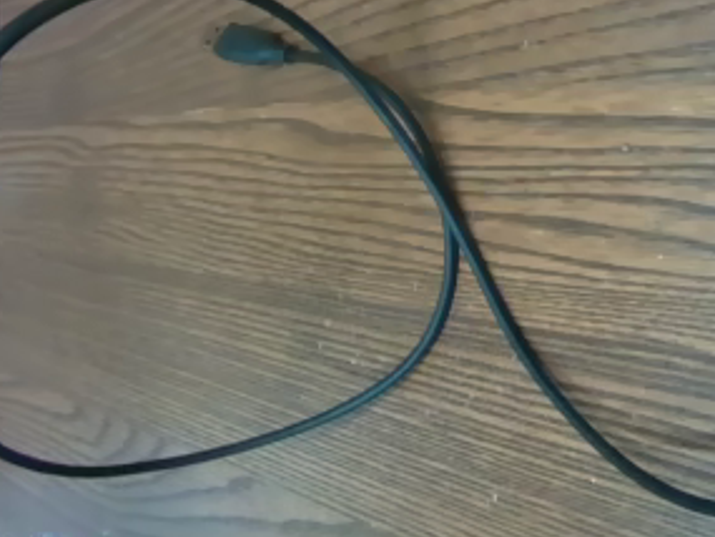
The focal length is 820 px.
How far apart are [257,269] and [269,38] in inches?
3.74

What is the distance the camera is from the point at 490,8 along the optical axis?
24.9 centimetres

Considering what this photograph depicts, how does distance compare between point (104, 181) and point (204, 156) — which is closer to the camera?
point (204, 156)

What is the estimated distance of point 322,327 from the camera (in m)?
0.33

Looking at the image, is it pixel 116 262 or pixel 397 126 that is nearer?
pixel 397 126

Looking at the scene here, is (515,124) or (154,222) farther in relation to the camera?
(154,222)

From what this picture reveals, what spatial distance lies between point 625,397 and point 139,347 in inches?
11.61

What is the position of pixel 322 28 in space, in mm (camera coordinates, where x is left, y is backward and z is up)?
(11, -311, 88)

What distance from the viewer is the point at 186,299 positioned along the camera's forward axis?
16.07 inches

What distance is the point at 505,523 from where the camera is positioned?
267 millimetres

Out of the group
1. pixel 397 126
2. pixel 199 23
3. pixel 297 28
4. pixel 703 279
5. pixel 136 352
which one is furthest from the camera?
pixel 136 352

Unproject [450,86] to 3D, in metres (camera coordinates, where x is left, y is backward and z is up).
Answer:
(-0.031, -0.265, 0.059)

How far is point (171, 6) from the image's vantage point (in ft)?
1.28

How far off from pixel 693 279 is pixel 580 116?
5.8cm

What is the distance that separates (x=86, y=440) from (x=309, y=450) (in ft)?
0.72

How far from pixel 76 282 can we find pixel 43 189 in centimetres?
6.1

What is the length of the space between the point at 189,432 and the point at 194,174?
0.13m

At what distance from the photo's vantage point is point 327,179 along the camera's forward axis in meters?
0.32

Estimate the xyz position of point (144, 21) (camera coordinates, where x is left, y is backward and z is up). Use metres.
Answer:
(0.096, -0.408, 0.115)

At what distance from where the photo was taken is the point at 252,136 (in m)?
0.35

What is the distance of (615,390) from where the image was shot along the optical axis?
22.7 cm

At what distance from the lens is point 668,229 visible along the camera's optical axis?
8.23 inches

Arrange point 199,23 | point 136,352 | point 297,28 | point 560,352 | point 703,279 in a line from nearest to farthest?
point 703,279
point 560,352
point 297,28
point 199,23
point 136,352
